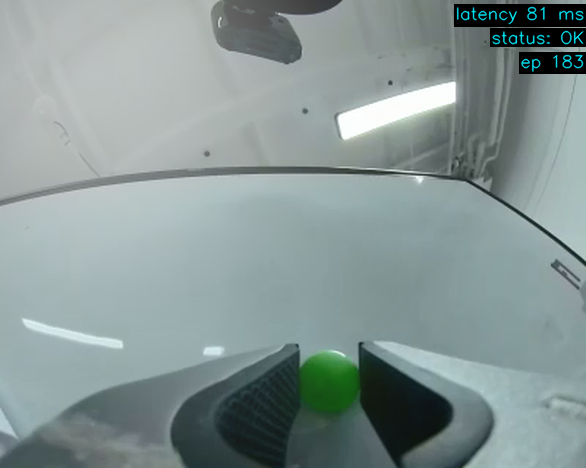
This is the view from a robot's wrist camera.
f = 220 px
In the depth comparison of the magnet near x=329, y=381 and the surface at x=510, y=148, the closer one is the magnet near x=329, y=381.
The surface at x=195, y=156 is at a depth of 2.03 m.
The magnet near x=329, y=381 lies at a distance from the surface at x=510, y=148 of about 3.56 m.
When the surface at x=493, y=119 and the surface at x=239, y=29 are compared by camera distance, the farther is the surface at x=493, y=119.
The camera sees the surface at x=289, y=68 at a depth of 1.76 m.
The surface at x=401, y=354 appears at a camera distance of 0.09 m.
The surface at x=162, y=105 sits 1.71 m from the camera.
